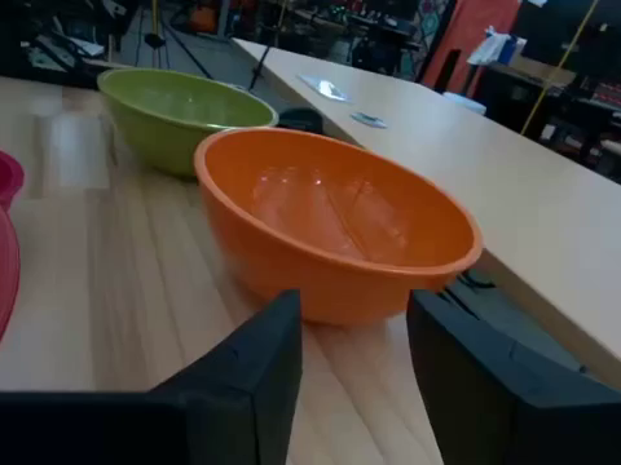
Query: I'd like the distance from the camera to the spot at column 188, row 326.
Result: Approx. 28.4 cm.
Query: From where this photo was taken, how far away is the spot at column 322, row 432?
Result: Approx. 24.4 cm.
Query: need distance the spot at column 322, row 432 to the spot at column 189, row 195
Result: Approx. 28.3 cm.
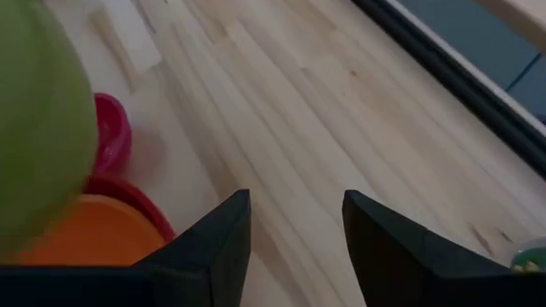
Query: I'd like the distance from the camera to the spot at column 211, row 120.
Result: Approx. 38.6 cm.
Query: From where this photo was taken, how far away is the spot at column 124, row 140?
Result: Approx. 34.9 cm.
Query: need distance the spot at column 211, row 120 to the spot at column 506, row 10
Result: Approx. 34.6 cm.
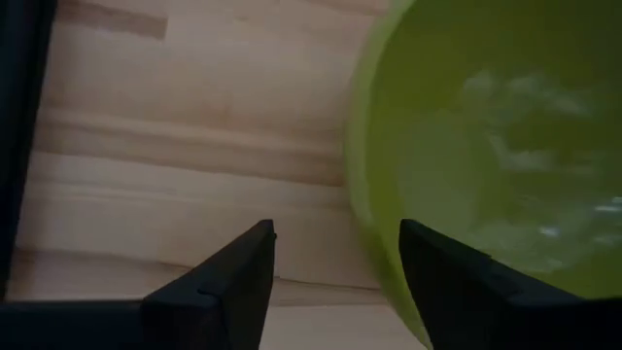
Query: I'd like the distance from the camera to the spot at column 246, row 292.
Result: Approx. 7.4 cm.
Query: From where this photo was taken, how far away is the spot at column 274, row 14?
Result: Approx. 19.6 cm.
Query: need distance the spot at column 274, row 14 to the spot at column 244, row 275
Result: Approx. 17.7 cm.
